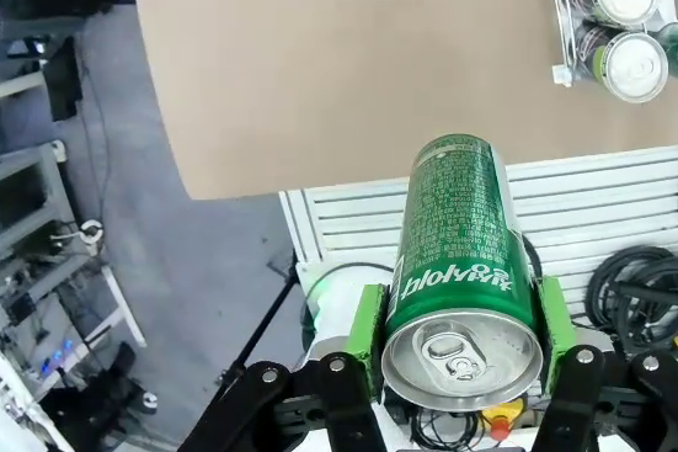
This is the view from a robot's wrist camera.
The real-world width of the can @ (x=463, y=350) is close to 4.3 cm.
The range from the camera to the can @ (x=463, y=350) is 11.7 cm.
